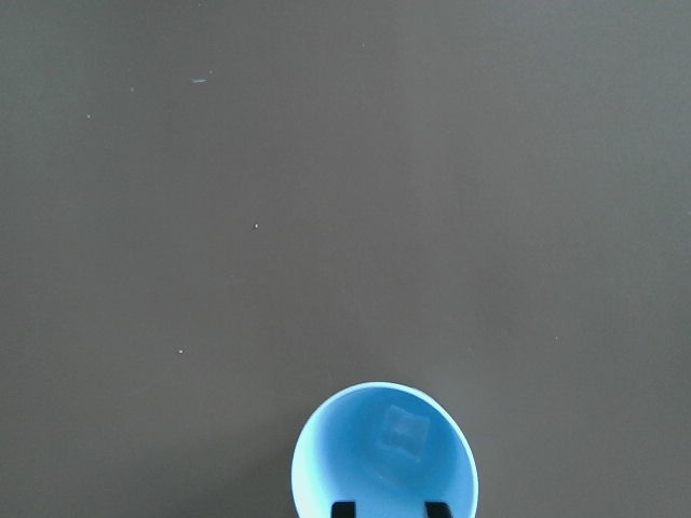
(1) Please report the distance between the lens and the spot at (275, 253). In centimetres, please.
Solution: 31.3 centimetres
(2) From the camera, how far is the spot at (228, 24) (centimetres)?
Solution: 34.4 centimetres
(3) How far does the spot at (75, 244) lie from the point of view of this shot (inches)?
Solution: 13.6 inches
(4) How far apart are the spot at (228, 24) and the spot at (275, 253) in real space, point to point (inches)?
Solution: 6.5 inches
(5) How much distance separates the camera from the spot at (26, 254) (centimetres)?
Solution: 35.2 centimetres
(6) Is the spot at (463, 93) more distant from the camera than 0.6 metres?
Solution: no
